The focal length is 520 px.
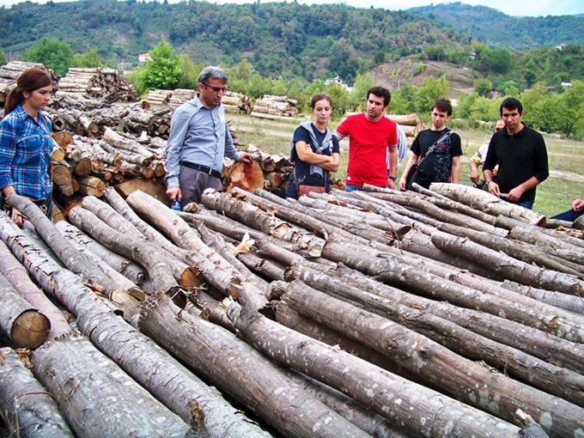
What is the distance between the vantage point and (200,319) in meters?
2.63

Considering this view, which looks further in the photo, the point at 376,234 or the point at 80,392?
the point at 376,234

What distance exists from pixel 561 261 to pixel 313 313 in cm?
197

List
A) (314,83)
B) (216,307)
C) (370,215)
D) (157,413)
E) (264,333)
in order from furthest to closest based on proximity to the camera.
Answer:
(314,83) → (370,215) → (216,307) → (264,333) → (157,413)

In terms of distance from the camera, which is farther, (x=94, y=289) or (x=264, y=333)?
(x=94, y=289)

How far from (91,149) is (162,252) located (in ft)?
15.9

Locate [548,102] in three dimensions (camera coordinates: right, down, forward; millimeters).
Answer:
(17100, -7762, 34688)

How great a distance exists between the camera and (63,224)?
446 cm

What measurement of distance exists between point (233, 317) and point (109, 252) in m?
1.69

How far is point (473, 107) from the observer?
1687 inches

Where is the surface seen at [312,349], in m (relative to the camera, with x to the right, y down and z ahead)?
(0.09, 0.58, 2.30)

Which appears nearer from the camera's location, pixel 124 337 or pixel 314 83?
pixel 124 337

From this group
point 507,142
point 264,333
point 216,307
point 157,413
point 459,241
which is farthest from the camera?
point 507,142

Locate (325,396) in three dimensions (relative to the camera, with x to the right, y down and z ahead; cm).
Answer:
(15, 78, 228)

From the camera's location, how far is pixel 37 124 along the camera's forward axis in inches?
174

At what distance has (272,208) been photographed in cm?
468

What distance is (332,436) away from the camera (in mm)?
1896

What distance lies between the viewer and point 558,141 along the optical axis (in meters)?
27.2

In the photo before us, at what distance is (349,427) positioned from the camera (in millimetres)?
1933

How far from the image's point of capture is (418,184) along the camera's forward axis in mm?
6426

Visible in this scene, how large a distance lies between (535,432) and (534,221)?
11.3 ft

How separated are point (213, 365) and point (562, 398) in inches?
57.7

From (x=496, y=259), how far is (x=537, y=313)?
30.6 inches
